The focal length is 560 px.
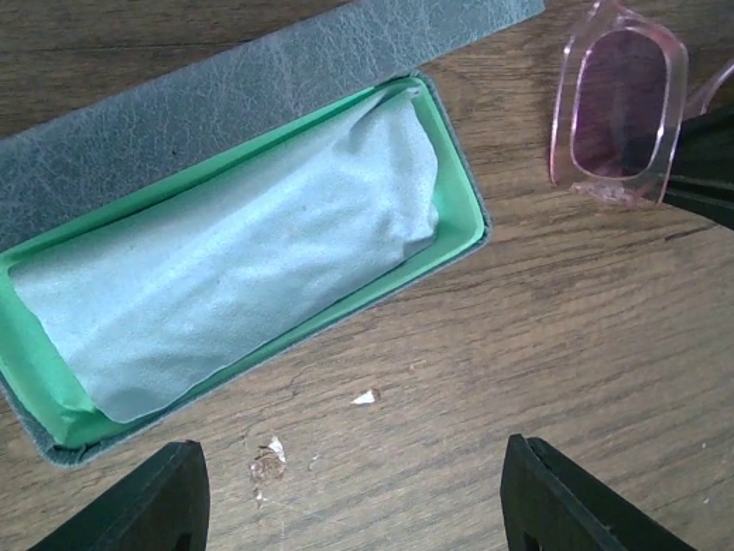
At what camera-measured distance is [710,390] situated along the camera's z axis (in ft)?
0.865

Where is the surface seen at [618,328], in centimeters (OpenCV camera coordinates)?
(11.0, 2.3, 24.3)

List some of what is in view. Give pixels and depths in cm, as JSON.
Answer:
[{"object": "open teal case", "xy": [249, 96], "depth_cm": 10.4}, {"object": "sunglasses", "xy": [618, 103], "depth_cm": 23.5}, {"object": "light-blue cloth", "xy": [235, 273], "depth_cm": 18.4}]

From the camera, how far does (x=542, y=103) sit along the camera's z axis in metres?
0.223

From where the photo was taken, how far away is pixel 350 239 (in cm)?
19.6

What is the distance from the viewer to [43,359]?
0.544ft

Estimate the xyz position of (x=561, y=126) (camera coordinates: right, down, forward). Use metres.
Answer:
(0.079, -0.061, 0.226)

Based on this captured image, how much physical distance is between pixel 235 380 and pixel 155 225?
54 mm

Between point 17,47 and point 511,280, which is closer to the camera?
point 17,47

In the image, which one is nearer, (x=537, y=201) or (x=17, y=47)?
(x=17, y=47)

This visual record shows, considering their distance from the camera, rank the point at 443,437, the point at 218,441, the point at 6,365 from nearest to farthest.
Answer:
the point at 6,365 → the point at 218,441 → the point at 443,437

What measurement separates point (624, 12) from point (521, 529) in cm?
22.5

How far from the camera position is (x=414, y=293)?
8.28 inches

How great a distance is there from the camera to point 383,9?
0.367 feet

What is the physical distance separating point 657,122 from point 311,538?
22.3 cm

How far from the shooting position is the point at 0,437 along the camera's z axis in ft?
0.551

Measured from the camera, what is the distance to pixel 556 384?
235 millimetres

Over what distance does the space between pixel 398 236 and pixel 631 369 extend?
12.9 cm
